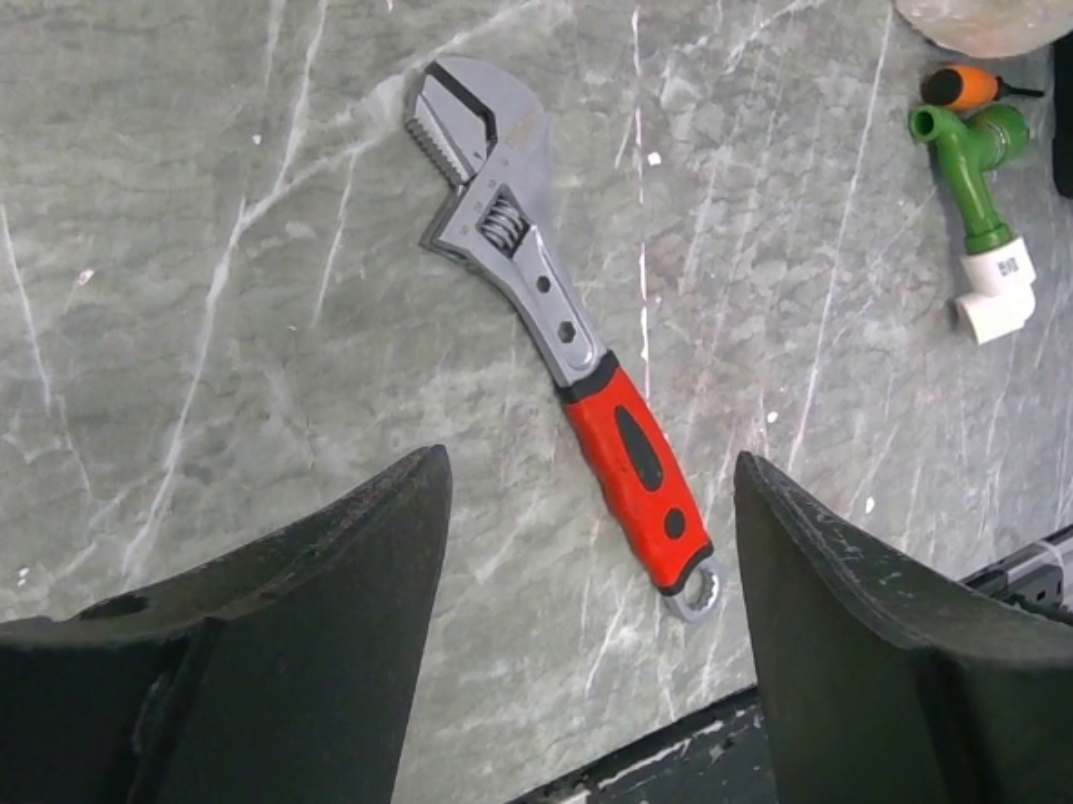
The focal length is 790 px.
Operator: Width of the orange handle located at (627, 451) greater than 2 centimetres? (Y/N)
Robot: Y
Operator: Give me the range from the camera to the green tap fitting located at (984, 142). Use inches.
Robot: 18.9 inches
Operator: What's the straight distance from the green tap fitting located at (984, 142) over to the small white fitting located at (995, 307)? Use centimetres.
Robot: 10.2 centimetres
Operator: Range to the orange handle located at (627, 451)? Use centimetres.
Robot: 31.7 centimetres
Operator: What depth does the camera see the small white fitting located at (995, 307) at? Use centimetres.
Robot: 48.8 centimetres
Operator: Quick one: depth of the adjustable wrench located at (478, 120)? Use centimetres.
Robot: 26.9 centimetres
